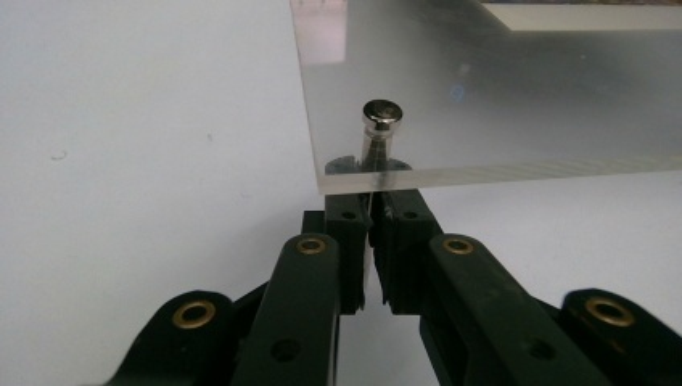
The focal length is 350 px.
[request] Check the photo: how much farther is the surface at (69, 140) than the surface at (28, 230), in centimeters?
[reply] 2.2 cm
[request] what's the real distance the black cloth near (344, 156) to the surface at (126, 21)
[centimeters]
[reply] I can't find the black cloth in this picture.
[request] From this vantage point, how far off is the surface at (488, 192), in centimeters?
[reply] 14.3 cm
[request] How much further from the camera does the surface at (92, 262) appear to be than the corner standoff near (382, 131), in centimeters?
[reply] 2.6 cm
